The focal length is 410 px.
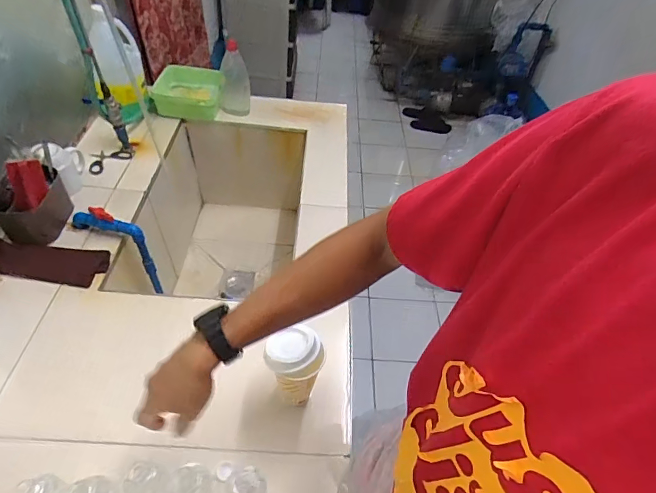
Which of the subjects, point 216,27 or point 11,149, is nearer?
point 11,149

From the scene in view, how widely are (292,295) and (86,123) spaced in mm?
1054

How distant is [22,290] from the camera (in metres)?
0.850

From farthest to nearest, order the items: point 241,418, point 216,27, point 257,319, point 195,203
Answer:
point 216,27 → point 195,203 → point 241,418 → point 257,319

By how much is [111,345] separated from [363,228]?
0.640 meters

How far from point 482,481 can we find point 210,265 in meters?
1.220

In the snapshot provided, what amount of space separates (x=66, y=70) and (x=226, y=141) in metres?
0.471

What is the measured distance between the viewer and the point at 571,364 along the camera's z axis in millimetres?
233

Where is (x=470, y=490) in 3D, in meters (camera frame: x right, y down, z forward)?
(0.105, 0.179, 0.303)

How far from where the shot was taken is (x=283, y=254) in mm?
1476

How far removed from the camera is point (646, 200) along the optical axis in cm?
21.8

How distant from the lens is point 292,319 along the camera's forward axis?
1.595 ft

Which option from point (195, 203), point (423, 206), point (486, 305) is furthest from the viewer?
point (195, 203)

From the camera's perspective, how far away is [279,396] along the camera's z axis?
2.399ft

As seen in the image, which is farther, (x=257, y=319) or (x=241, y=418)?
(x=241, y=418)

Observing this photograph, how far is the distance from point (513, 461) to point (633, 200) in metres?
0.174

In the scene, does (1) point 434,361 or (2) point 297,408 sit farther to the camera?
(2) point 297,408

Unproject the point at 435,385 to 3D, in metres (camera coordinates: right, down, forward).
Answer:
(0.103, 0.132, 0.394)

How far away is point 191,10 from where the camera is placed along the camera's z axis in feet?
6.364

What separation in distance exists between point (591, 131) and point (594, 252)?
0.236 ft

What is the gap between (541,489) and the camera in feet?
0.815

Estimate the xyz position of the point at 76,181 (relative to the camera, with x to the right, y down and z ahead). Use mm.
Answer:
(-632, -162, 1034)

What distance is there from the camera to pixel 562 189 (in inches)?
10.06
